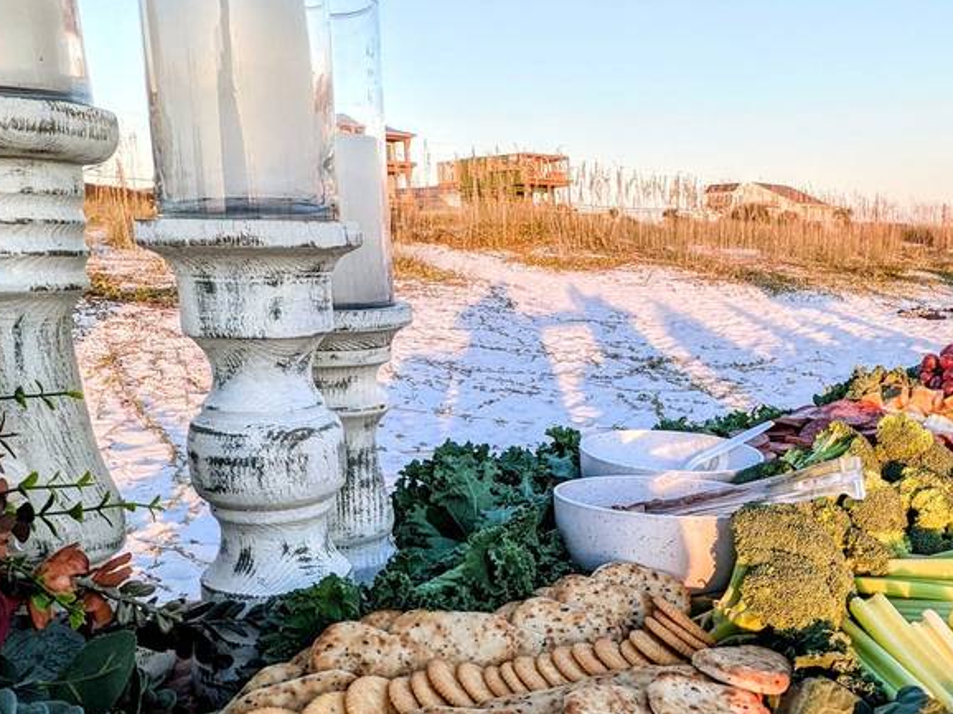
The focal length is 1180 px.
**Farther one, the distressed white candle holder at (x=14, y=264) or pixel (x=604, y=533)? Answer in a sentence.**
Of the distressed white candle holder at (x=14, y=264) and pixel (x=604, y=533), the one sitting further away is pixel (x=604, y=533).

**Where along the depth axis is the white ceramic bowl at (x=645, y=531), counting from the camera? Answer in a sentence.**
Along the camera's viewing axis, the white ceramic bowl at (x=645, y=531) is 80.4 centimeters out.

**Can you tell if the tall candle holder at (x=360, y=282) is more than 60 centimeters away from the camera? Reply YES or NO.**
YES.

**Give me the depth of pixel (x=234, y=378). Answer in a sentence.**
The distance between the lens and pixel (x=234, y=378) is 74.0 centimeters.

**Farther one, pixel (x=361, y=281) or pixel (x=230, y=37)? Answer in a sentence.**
Between pixel (x=361, y=281) and pixel (x=230, y=37), the one lying at greater depth is pixel (x=361, y=281).

